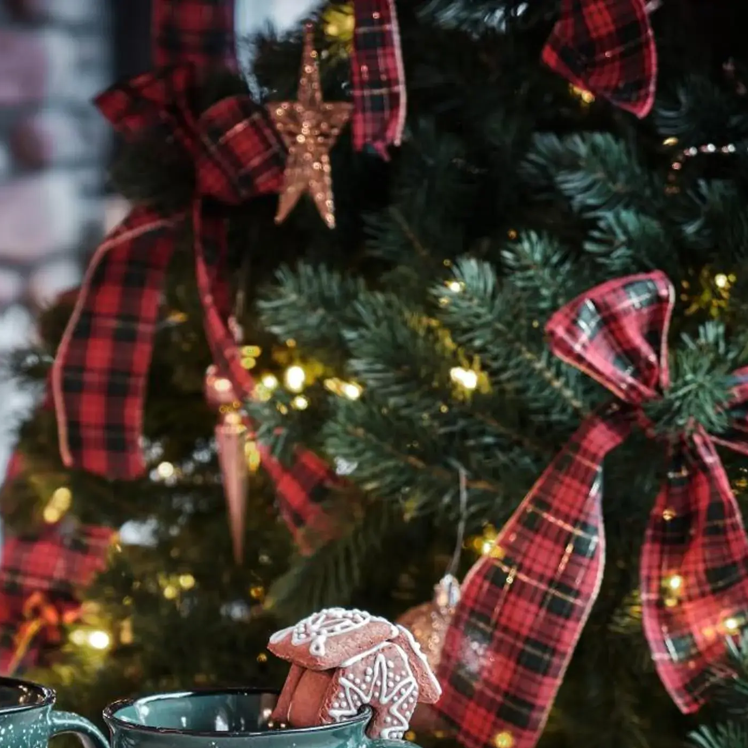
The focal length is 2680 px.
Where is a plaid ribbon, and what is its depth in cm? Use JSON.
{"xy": [569, 535], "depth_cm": 177.8}
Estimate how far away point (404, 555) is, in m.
2.043
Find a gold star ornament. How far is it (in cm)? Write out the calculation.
Location: (309, 138)
Endpoints: (311, 26), (325, 226)
Size in pixels = sqrt((325 - 311)^2 + (226 - 26)^2) = 200 px
Actual size: about 14.3 cm
Depth = focal length * actual size / size in pixels = 2680 * 14.3 / 200 = 191.6 cm
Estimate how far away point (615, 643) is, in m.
1.927
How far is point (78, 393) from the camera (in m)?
2.037
